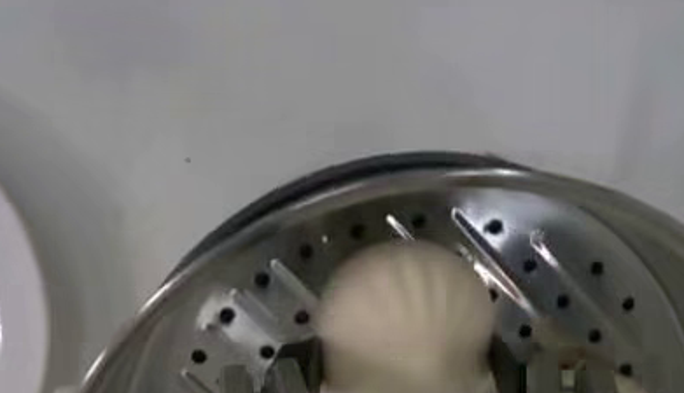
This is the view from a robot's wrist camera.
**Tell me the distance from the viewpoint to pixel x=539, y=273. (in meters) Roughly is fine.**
0.26 meters

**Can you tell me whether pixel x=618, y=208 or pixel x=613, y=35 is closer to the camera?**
pixel x=618, y=208

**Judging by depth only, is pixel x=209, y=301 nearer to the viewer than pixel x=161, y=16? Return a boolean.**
true

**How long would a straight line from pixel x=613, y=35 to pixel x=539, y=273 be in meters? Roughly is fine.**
0.22 meters

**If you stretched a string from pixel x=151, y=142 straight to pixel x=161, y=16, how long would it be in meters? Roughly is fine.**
0.08 meters

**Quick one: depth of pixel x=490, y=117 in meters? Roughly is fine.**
0.40 meters

